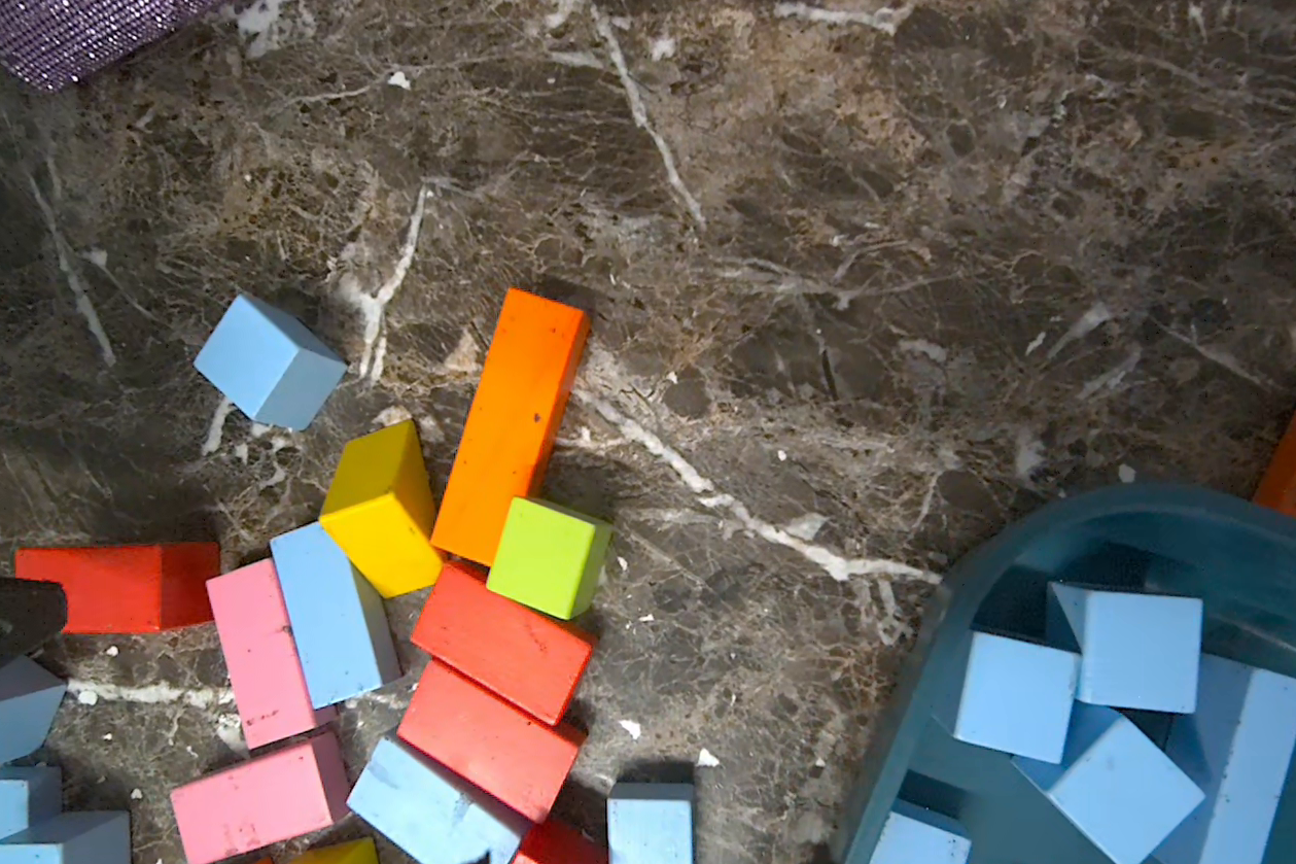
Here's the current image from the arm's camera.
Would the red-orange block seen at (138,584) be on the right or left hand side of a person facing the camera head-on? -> right
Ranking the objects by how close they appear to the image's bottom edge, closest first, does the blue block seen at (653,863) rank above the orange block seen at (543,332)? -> yes
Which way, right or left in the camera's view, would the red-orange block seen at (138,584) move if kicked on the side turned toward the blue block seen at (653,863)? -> left
